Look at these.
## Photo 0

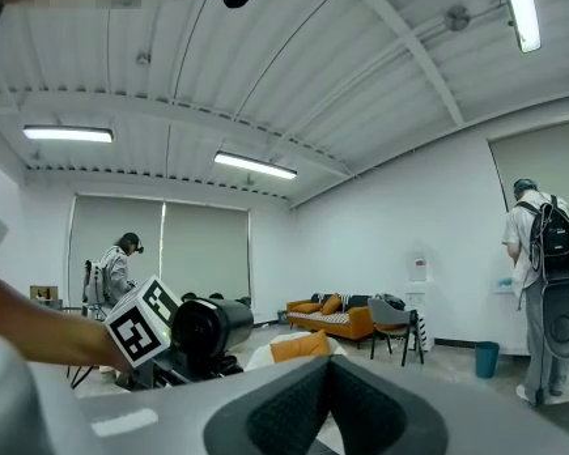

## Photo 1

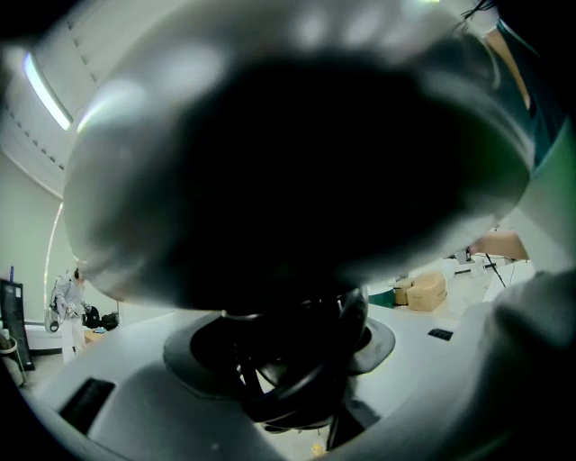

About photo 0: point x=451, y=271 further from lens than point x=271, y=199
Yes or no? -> no
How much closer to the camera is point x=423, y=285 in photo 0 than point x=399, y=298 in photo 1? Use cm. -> 62 centimetres
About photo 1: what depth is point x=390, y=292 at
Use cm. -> 266 centimetres
